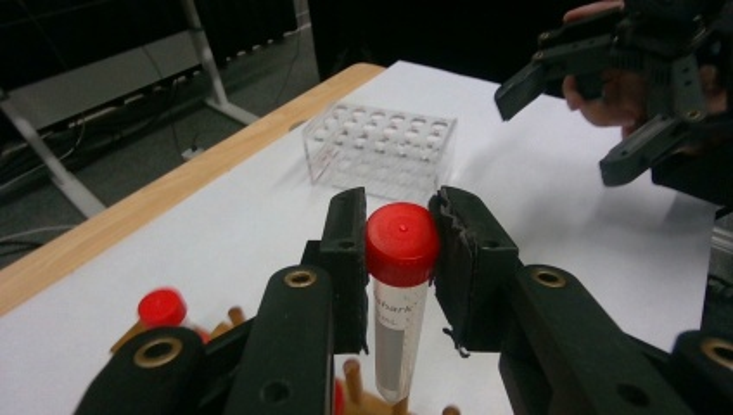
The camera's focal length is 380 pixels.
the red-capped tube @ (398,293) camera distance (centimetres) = 9
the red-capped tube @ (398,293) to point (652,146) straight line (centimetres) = 18
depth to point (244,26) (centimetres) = 230
